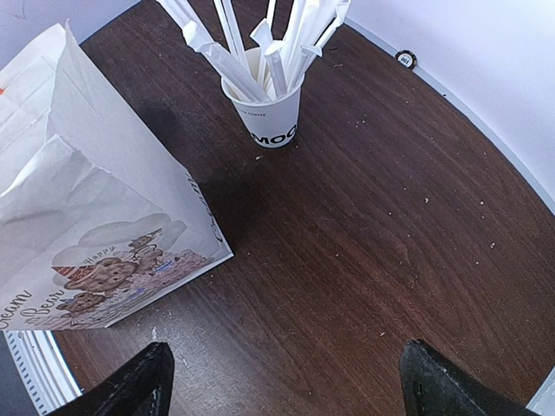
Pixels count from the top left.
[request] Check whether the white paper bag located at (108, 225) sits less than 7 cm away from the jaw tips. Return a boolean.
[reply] false
